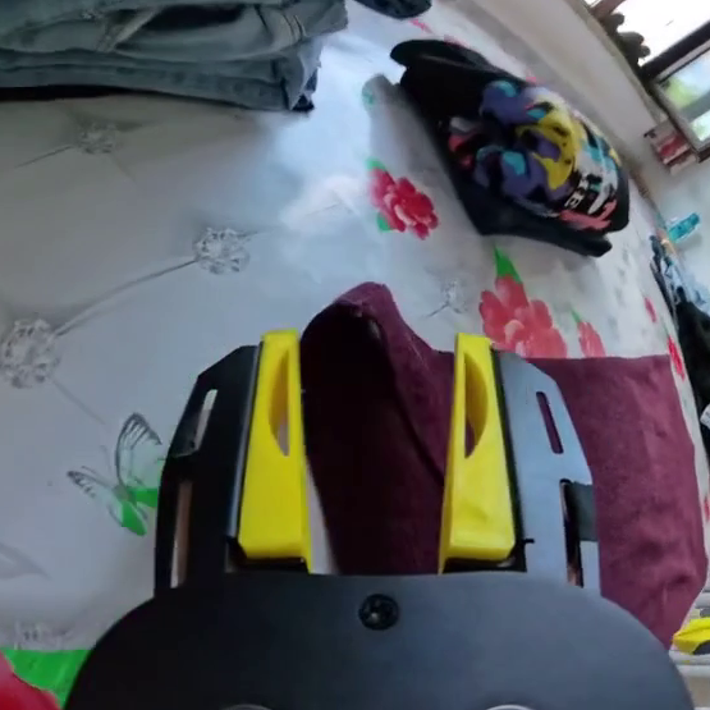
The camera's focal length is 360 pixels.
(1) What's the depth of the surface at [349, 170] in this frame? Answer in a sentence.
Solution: The depth of the surface at [349, 170] is 10.7 in.
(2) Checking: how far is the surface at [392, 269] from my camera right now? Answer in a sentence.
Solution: The surface at [392, 269] sits 10.1 in from the camera.
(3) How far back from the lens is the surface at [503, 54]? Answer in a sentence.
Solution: The surface at [503, 54] has a depth from the camera of 33.8 in.
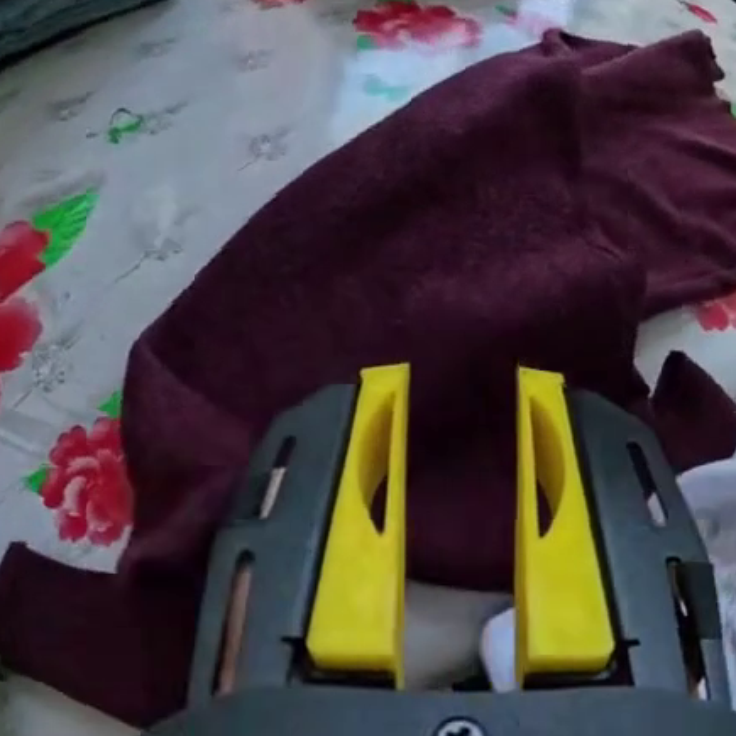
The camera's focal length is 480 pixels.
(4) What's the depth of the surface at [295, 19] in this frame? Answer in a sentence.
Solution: The depth of the surface at [295, 19] is 17.8 in.
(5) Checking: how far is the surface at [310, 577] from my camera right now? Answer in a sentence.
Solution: The surface at [310, 577] sits 2.9 in from the camera.
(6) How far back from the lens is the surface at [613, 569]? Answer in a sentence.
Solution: The surface at [613, 569] has a depth from the camera of 2.6 in.
